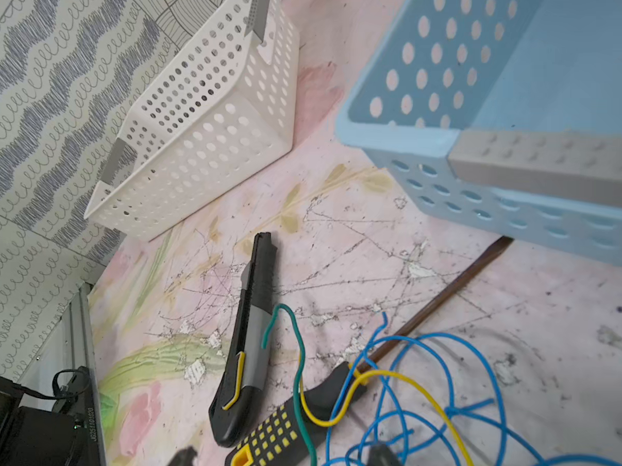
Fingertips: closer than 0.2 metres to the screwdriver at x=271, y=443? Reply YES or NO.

YES

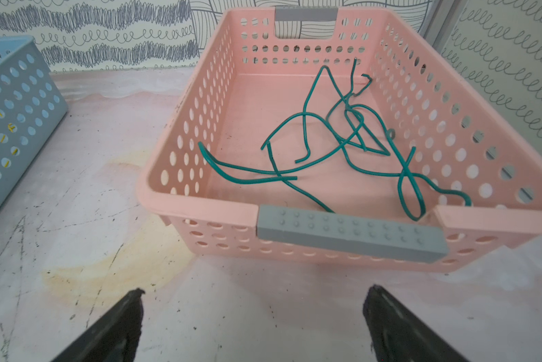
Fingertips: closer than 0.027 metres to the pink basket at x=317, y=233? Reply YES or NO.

NO

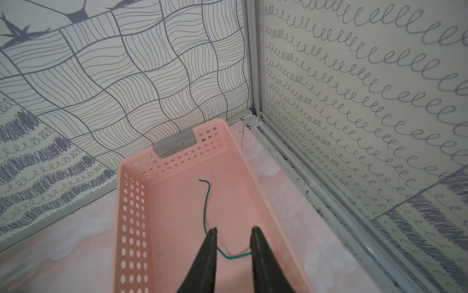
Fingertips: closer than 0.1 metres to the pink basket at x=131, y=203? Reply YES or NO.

NO

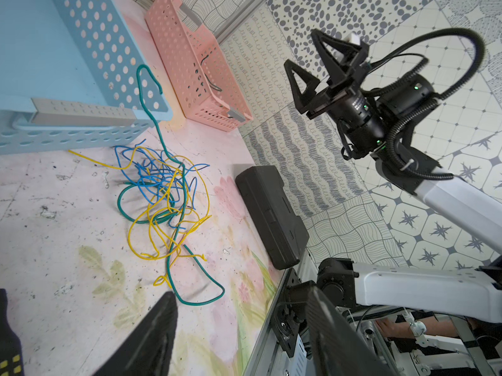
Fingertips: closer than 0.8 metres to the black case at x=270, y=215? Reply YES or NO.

YES

